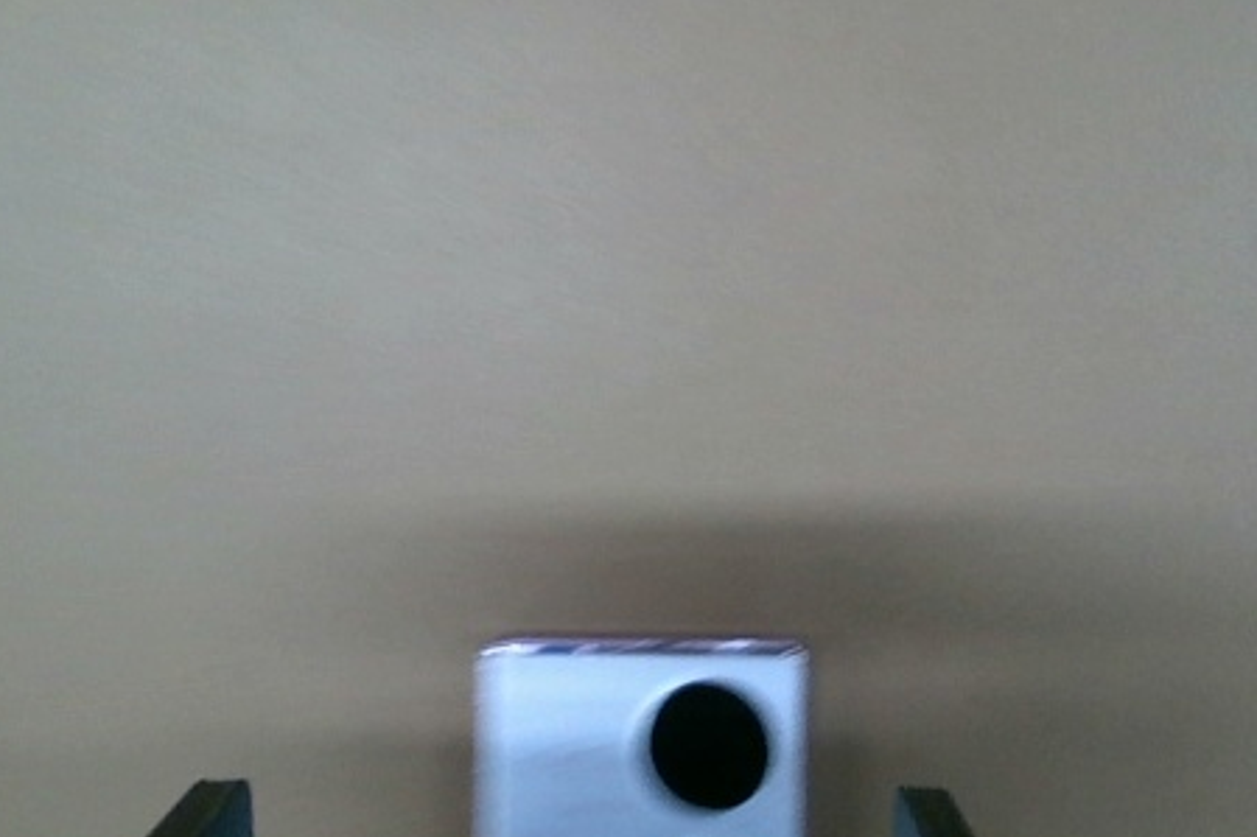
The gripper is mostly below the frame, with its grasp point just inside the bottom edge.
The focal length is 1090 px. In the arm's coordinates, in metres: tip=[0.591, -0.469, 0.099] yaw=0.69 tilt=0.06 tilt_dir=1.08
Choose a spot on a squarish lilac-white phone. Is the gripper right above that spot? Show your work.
Squarish lilac-white phone: pixel (642, 821)
Going straight down, the gripper lands at: (579, 658)
Error right in the image ≈ 0.013 m
Error up in the image ≈ -0.036 m
Image right, in the arm's axes = (cos(yaw), sin(yaw)) = (cos(0.69), sin(0.69)) = (0.771, 0.637)
Image up, in the arm's axes = (-sin(yaw), cos(yaw)) = (-0.637, 0.771)
Move = error right * image right + error up * image up = 0.013 * (0.771, 0.637) + (-0.036) * (-0.637, 0.771) = (0.033, -0.019) m
Goal = tip + move = (0.591, -0.469) + (0.033, -0.019) = (0.624, -0.488) m
Distance to move = sqrt(0.033^2 + (-0.019)^2) = 0.038 m
Lined up (within 0.02 m)? 0.038 >= 0.02, so no
